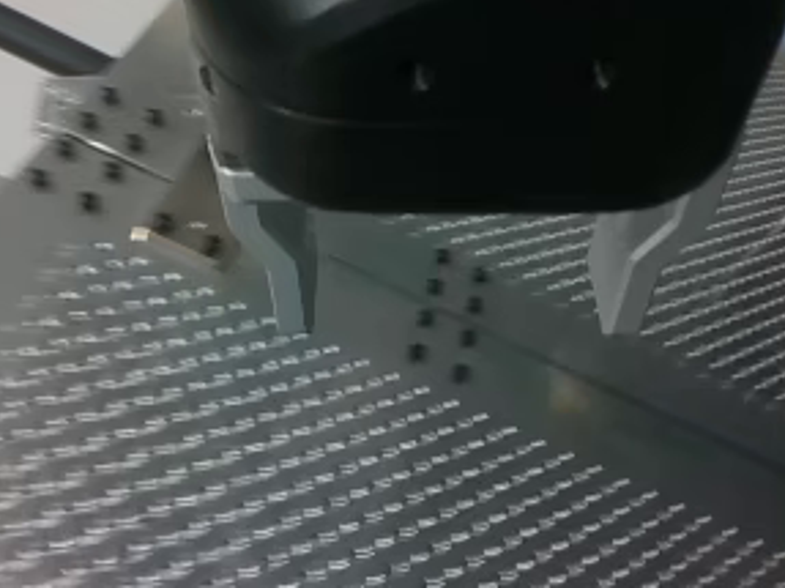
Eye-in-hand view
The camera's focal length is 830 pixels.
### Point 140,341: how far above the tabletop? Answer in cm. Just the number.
0.0

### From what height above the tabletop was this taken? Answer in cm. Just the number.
37.1

